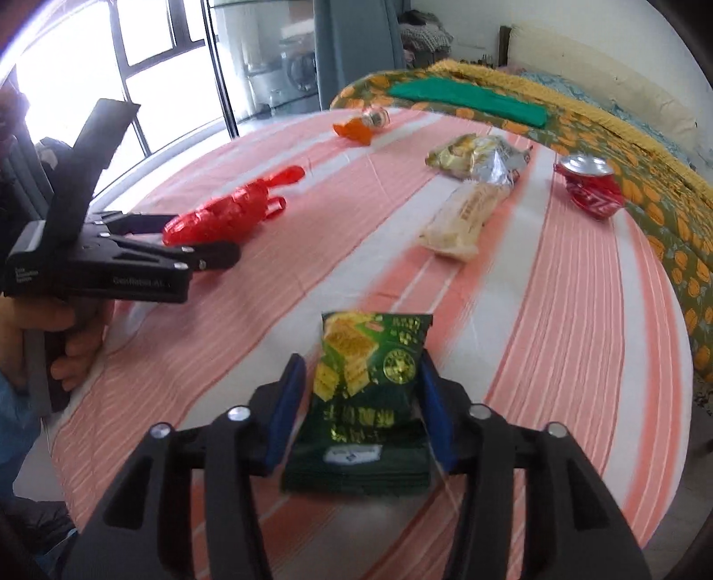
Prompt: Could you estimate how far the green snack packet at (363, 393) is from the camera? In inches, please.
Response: around 3.9 inches

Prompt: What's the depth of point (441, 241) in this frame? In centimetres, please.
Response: around 15.2 centimetres

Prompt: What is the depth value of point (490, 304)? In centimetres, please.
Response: around 14.1 centimetres

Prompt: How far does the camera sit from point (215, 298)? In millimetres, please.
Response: around 158 millimetres

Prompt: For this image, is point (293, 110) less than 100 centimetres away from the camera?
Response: nope

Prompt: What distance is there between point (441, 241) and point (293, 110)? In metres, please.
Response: around 2.421 metres

